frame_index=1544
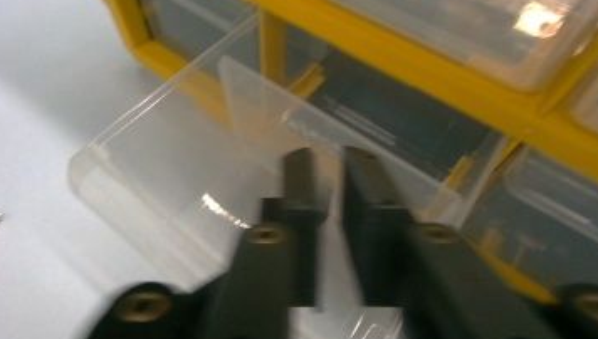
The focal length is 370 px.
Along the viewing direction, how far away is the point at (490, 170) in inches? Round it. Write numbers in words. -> five inches
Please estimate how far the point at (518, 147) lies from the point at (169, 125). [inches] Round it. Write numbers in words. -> nine inches
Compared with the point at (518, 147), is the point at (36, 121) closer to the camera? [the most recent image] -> no
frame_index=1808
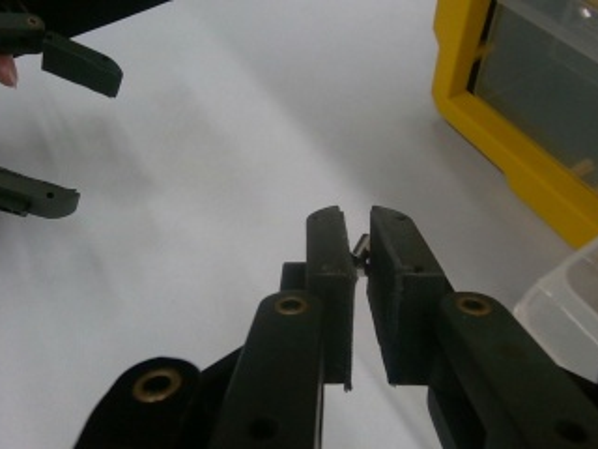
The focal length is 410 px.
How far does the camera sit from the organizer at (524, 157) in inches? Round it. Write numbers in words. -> eight inches
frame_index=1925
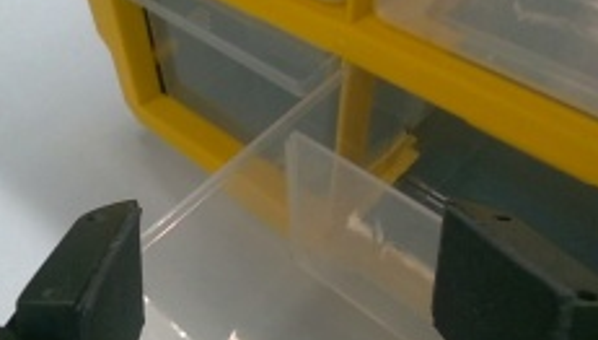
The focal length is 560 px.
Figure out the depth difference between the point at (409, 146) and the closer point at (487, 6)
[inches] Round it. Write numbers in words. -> five inches
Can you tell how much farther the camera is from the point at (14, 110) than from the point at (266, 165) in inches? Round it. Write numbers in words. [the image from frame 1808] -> two inches
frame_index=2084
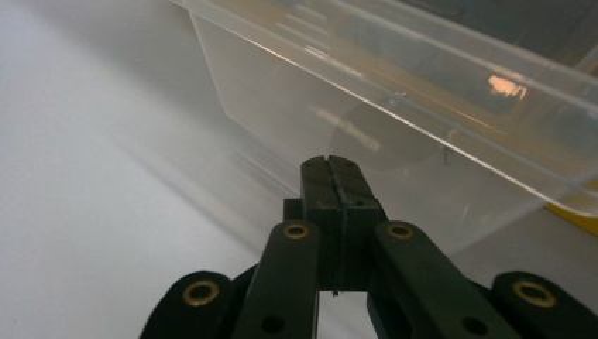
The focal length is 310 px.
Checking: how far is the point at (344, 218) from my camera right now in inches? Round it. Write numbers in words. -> three inches
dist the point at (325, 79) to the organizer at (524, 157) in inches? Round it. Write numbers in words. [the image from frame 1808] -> six inches
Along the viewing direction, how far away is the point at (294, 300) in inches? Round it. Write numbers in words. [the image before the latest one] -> ten inches
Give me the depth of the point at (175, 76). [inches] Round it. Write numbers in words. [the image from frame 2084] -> eight inches
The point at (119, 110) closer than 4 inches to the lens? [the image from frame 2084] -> no
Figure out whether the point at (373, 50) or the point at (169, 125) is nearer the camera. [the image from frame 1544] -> the point at (373, 50)
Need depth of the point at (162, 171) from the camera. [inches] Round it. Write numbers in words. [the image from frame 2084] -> six inches
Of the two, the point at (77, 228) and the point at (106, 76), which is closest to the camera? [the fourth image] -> the point at (77, 228)
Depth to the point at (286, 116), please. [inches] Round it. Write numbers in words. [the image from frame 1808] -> eleven inches
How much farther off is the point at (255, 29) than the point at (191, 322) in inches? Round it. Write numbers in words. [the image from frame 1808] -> five inches
